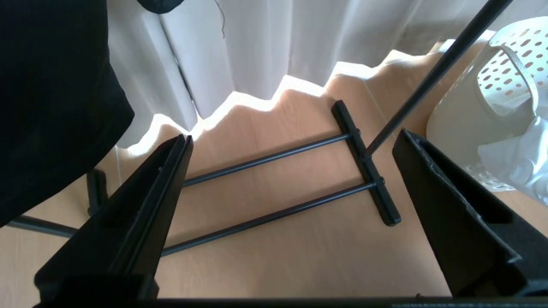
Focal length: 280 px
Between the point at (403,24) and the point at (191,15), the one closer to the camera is the point at (191,15).
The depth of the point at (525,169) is 20.0 inches.
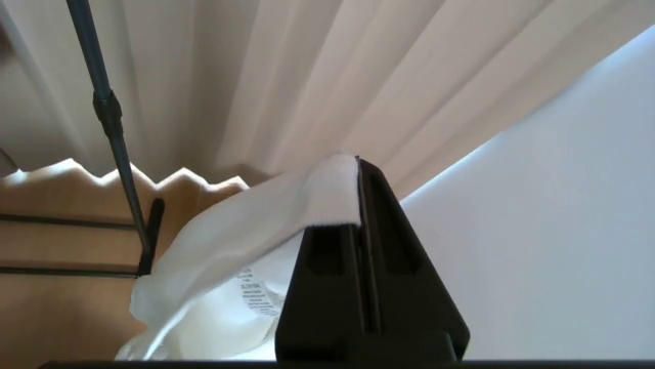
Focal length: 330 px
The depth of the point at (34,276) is 39.6 inches.
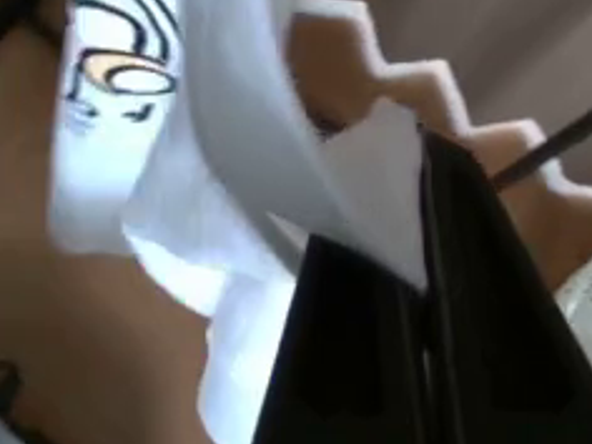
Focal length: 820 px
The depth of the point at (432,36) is 53.6 inches.
